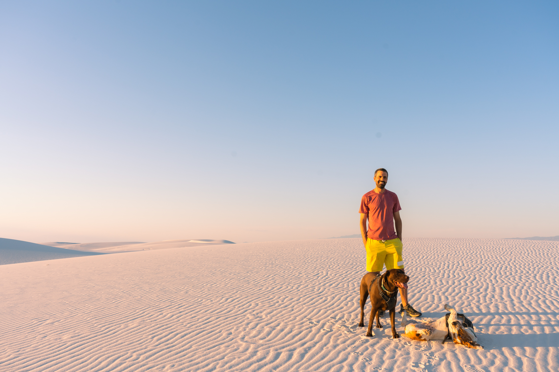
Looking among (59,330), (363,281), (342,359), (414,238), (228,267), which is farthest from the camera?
(414,238)

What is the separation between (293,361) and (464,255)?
14.0m

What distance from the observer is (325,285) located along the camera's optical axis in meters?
8.87

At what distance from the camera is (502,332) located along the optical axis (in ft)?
15.3

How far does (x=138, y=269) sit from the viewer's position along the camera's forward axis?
44.1 ft

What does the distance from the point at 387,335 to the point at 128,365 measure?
3745 millimetres

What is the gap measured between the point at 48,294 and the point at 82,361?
21.8ft

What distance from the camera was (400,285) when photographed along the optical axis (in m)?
4.05

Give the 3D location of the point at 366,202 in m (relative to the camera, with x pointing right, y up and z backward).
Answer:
(1.51, -0.29, -5.18)

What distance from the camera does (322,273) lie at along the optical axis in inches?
434

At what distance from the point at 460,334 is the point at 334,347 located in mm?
1738

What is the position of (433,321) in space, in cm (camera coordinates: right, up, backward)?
(228, -202, -441)

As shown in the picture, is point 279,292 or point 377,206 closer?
point 377,206

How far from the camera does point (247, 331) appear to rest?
16.7 feet

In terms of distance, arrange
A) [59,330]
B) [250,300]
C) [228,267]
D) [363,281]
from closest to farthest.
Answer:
1. [363,281]
2. [59,330]
3. [250,300]
4. [228,267]

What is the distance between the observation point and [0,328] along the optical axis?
20.2 feet

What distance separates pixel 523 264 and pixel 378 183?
1140 centimetres

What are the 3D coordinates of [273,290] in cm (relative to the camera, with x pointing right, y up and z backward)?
(-17, -298, -841)

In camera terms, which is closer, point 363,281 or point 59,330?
point 363,281

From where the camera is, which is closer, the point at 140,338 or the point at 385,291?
the point at 385,291

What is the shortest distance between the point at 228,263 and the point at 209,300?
7.37m

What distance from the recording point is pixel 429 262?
1289 centimetres

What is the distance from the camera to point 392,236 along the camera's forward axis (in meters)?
4.96
